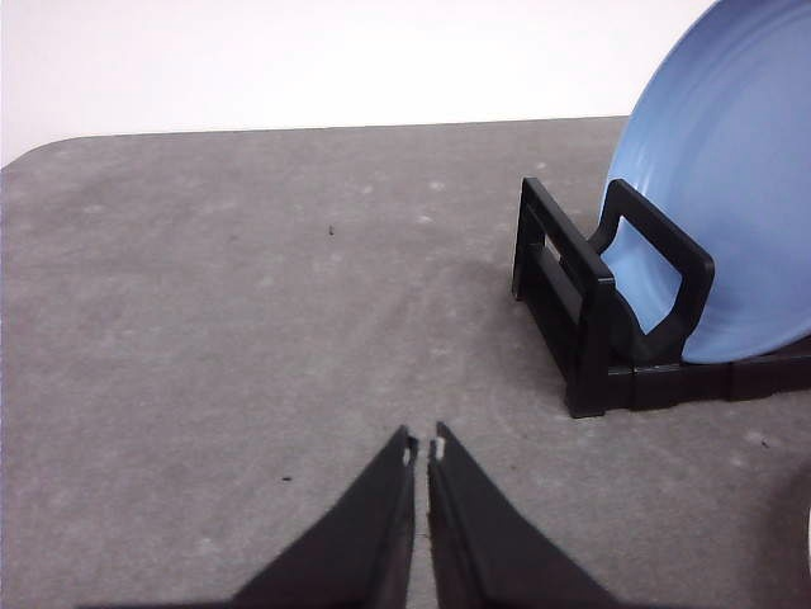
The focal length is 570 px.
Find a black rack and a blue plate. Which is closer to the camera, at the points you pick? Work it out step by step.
Black rack: pixel (615, 367), depth ≈ 28.4 cm
Blue plate: pixel (714, 146), depth ≈ 33.4 cm
Comparison: 28.4 < 33.4
Closer: black rack
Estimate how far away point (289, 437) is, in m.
0.280
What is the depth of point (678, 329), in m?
0.276
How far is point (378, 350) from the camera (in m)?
0.336
